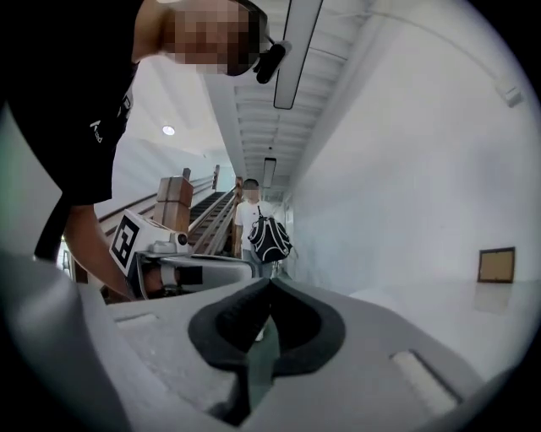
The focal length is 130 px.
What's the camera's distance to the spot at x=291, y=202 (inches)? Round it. around 136 inches
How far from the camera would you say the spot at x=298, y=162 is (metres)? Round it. around 2.77 metres
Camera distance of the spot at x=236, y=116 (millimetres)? around 1521 millimetres
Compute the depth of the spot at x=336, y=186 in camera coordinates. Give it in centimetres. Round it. around 127 centimetres
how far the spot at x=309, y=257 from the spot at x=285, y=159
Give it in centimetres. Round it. around 216 centimetres
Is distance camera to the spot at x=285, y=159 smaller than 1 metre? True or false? false
